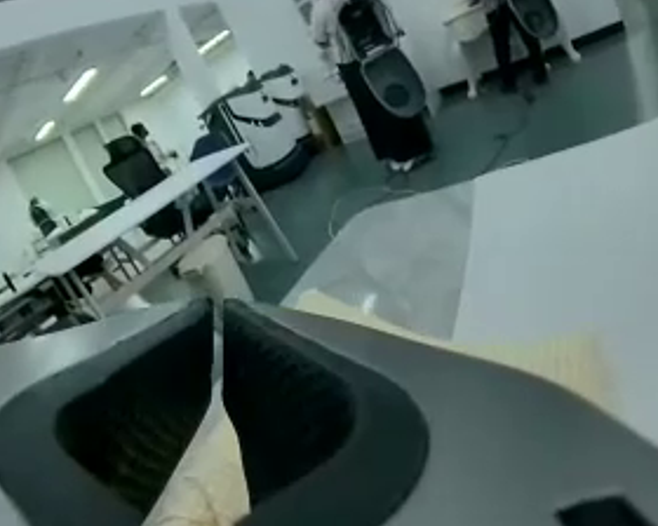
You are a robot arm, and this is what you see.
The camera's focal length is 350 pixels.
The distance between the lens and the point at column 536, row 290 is 0.3 meters.
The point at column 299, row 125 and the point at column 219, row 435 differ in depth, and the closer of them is the point at column 219, row 435.
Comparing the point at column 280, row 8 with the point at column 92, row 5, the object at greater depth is the point at column 280, row 8.
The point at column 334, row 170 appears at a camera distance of 3.2 meters.
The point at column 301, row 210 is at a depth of 2.7 meters.
